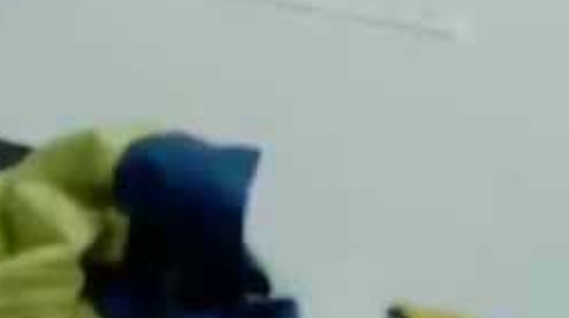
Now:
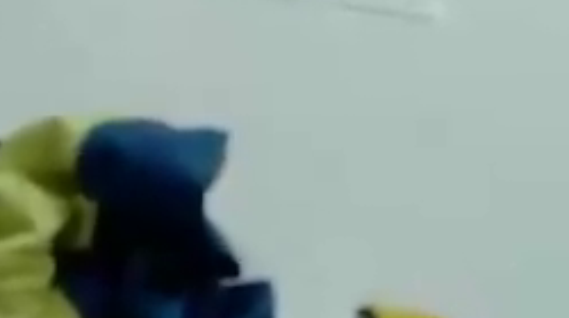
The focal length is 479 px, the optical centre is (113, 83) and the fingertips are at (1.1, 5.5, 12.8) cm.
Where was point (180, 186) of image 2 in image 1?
[215, 202]
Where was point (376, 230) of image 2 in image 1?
[399, 245]
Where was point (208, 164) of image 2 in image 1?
[242, 181]
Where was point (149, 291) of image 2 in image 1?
[179, 306]
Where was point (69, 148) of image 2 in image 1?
[106, 162]
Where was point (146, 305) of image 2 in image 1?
out of view
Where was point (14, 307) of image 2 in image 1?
out of view
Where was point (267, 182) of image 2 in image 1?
[294, 196]
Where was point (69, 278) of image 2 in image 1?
[98, 291]
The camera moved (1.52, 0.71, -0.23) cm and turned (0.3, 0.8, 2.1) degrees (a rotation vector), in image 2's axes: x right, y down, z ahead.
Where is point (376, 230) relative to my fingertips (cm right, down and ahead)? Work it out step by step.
Same point in image 1: (399, 245)
Lens distortion: too large to triangulate
Estimated depth: about 24.1 cm
Right of the camera: about 15.4 cm
Down from the camera: about 8.6 cm
From the fingertips = (right, down, depth) - fingertips = (15.4, 8.6, 24.1) - (1.1, 5.5, 12.8) = (14.3, 3.1, 11.3) cm
Would closing now pinch that exact spot? no
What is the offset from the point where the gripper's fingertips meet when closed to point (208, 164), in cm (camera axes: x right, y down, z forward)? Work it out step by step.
Same point in image 1: (242, 181)
Lens distortion: too large to triangulate
Estimated depth: about 19.8 cm
Right of the camera = (x - centre x) * depth / focal length = (208 - 113) * 19.8 / 479 = 3.9 cm
Down from the camera = (y - centre y) * depth / focal length = (164 - 83) * 19.8 / 479 = 3.3 cm
From the fingertips = (right, down, depth) - fingertips = (3.9, 3.3, 19.8) - (1.1, 5.5, 12.8) = (2.8, -2.2, 7.0) cm
Would closing now pinch that exact spot? no
